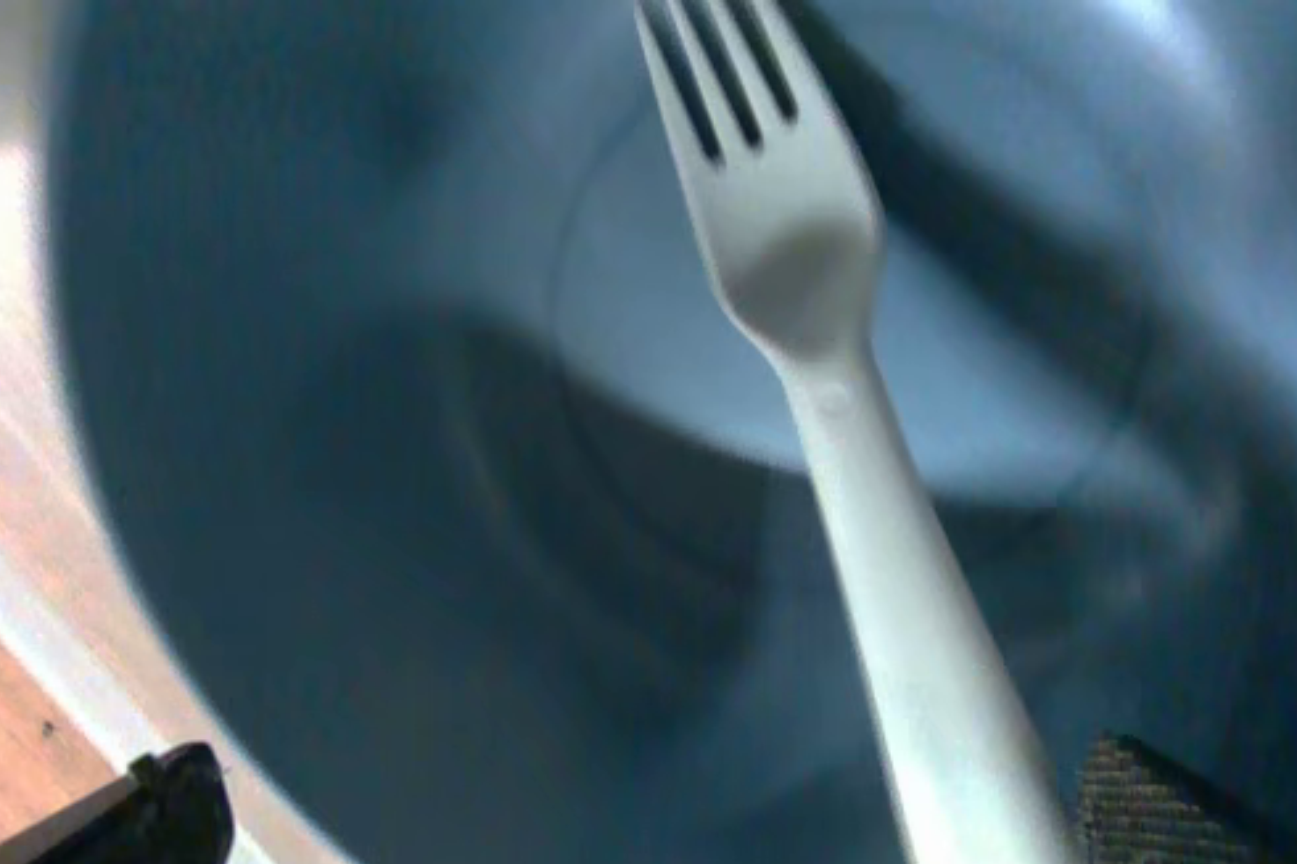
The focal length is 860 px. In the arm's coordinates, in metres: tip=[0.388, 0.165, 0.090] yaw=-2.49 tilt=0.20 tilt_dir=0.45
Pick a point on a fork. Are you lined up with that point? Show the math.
Fork: pixel (783, 207)
Going straight down, the gripper lands at: (701, 529)
Offset right in the image ≈ 0.011 m
Offset up in the image ≈ 0.058 m
Image right, in the arm's axes = (cos(yaw), sin(yaw)) = (cos(-2.49), sin(-2.49)) = (-0.795, -0.606)
Image up, in the arm's axes = (-sin(yaw), cos(yaw)) = (0.606, -0.795)
Move = offset right × image right + offset up × image up = 0.011 × (-0.795, -0.606) + 0.058 × (0.606, -0.795) = (0.026, -0.053) m
Target = tip + move = (0.388, 0.165) + (0.026, -0.053) = (0.414, 0.112) m
Length of the move = √(0.026² + (-0.053)²) = 0.059 m
Lined up (within 0.02 m)? 0.059 ≥ 0.02, so no
